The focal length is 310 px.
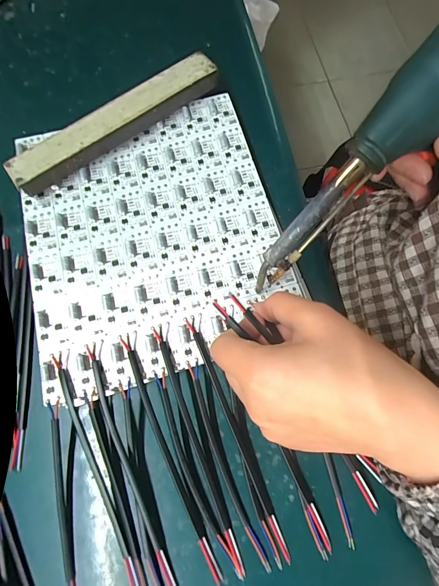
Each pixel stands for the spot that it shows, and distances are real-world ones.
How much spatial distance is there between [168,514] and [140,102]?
12.85 inches

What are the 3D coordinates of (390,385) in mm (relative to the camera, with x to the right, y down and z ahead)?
(83, 45, 149)

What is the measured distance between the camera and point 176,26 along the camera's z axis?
18.45 inches

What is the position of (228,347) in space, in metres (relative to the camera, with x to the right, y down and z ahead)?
(0.006, 0.032, 0.182)

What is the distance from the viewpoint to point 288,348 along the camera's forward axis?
0.167 m

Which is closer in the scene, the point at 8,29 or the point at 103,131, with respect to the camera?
the point at 103,131

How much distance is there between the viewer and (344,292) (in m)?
0.288

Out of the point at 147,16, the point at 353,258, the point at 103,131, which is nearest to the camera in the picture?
the point at 103,131

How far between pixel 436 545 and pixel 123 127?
0.354 meters

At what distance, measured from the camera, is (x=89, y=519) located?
214 mm

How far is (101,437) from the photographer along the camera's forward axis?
0.719ft

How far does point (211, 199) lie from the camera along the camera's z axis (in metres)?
0.266

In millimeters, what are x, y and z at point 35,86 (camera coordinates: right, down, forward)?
(-194, -218, 324)

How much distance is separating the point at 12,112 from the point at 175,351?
0.303 metres

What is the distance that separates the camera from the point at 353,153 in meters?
0.185

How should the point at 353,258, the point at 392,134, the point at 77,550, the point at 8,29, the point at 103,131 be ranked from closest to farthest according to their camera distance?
the point at 392,134, the point at 77,550, the point at 103,131, the point at 353,258, the point at 8,29

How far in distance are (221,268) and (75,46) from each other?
0.316 meters

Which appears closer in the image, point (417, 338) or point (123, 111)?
point (417, 338)

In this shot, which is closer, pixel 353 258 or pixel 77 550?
pixel 77 550

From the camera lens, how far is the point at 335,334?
166 mm

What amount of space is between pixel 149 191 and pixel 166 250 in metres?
0.058

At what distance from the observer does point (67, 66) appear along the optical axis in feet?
1.086

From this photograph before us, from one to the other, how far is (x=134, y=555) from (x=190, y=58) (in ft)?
1.299
